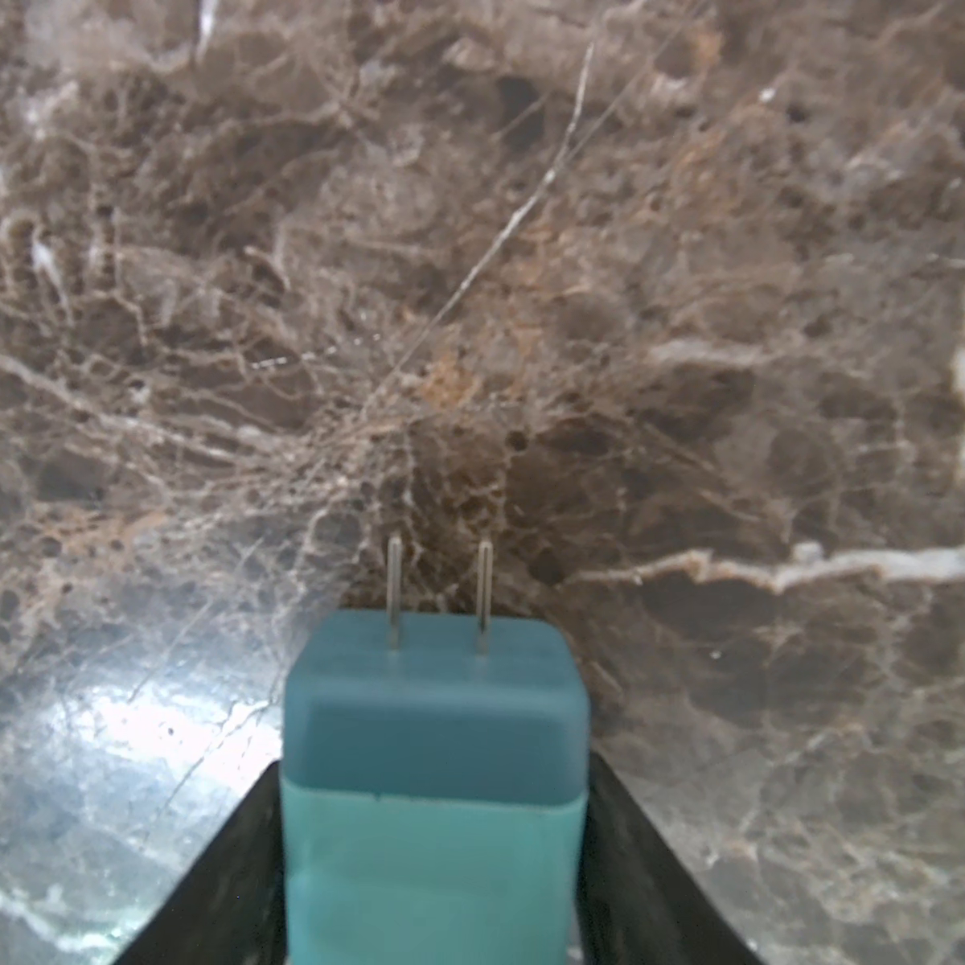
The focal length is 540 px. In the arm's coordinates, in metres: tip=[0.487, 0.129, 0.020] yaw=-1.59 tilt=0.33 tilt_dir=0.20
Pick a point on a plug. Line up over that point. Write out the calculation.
Plug: pixel (433, 753)
Spot straight below the gripper: (429, 786)
Gap right in the picture ~ 0.003 m
Gap up in the picture ~ 0.021 m
Picture right, in the arm's axes = (cos(yaw), sin(yaw)) = (cos(-1.59), sin(-1.59)) = (-0.019, -1.000)
Picture up, in the arm's axes = (-sin(yaw), cos(yaw)) = (1.000, -0.019)
Move = gap right * picture right + gap up * picture up = 0.003 * (-0.019, -1.000) + 0.021 * (1.000, -0.019) = (0.021, -0.003) m
Goal = tip + move = (0.487, 0.129) + (0.021, -0.003) = (0.508, 0.126) m
Distance to move = sqrt(0.021**2 + (-0.003)**2) = 0.021 m
Already lined up (within 0.02 m)? 0.021 >= 0.02, so no
